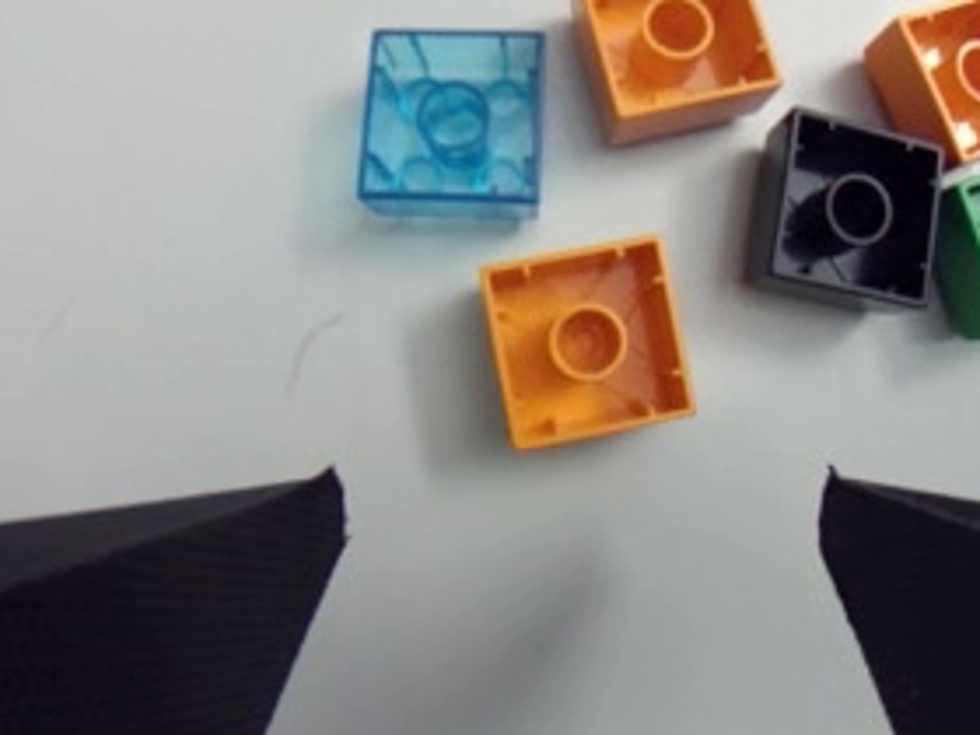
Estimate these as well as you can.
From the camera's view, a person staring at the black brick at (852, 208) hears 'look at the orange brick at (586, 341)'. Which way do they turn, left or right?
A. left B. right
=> A
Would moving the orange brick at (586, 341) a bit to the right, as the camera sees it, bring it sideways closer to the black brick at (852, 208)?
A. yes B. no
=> A
